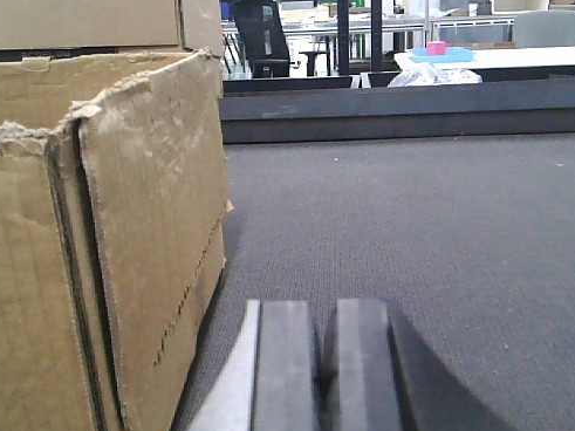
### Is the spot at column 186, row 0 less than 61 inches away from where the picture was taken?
yes

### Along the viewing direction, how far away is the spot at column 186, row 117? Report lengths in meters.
Close to 0.377 meters.

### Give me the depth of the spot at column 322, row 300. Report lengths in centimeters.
I'd estimate 46.7 centimeters.

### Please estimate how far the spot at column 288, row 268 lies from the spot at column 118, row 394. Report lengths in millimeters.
Approximately 292 millimeters.

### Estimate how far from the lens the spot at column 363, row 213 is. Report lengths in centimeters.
Looks like 63.6 centimeters.

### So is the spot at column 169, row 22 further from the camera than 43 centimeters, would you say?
yes

